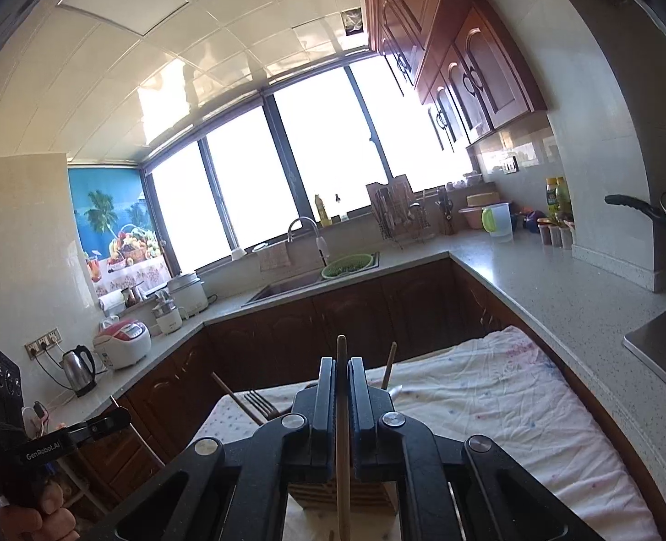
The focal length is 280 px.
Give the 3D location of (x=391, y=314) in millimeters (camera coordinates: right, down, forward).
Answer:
(288, 213, 1363)

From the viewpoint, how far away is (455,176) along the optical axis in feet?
5.912

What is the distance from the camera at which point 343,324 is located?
141.5 cm

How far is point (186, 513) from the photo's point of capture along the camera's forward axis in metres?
0.037

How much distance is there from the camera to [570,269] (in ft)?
1.907

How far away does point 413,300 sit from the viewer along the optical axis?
4.354 ft

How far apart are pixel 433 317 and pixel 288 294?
29.51 inches

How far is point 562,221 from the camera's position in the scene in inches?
27.76

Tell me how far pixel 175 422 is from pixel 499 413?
4.497 feet

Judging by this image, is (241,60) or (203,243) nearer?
(241,60)

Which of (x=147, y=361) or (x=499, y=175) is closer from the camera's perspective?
(x=147, y=361)

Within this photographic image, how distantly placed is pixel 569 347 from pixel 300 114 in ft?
7.090

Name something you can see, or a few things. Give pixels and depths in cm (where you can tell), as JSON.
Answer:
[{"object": "stone counter", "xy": [561, 289], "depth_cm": 51.3}, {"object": "kettle", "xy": [78, 370]}, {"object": "wooden utensil holder", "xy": [355, 496], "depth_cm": 25.2}, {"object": "fork", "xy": [259, 402], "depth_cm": 61.3}, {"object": "floral cloth", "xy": [493, 413], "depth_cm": 34.9}]

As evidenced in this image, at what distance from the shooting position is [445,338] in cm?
133.6

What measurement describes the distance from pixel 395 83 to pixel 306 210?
114.0 centimetres

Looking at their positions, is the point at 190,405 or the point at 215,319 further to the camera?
the point at 215,319

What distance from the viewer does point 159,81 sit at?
1169 millimetres

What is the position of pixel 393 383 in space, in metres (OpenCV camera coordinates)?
(0.122, 0.227, 0.530)
